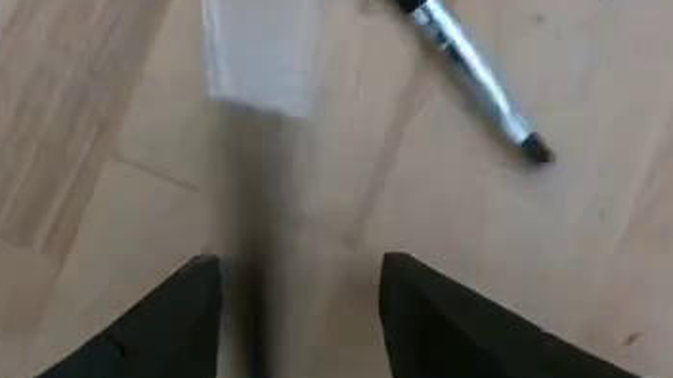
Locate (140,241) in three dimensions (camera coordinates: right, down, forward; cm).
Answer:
(-3.1, 0.8, 9.3)

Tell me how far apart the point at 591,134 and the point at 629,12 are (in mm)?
22

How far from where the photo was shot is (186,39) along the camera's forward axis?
0.305ft

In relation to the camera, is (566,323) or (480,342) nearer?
(480,342)

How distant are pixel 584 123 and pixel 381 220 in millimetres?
39

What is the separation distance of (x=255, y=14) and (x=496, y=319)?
5.6cm

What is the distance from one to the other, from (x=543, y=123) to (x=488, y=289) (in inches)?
1.15

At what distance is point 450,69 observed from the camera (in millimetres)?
104

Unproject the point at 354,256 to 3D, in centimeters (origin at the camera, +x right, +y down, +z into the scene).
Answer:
(0.2, 1.1, 10.2)

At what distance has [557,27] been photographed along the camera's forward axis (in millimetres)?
109

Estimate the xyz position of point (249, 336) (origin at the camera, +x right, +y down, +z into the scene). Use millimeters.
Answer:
(-14, 24, 99)

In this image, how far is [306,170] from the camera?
99 millimetres

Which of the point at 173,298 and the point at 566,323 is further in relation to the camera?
the point at 566,323

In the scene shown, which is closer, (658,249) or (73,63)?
(73,63)

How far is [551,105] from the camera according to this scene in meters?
0.11

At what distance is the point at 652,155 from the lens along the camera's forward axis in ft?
0.38

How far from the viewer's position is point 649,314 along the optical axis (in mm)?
117

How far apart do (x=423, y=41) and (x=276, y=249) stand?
4.1 cm

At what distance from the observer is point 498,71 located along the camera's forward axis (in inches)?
4.19

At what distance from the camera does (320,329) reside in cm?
10.2
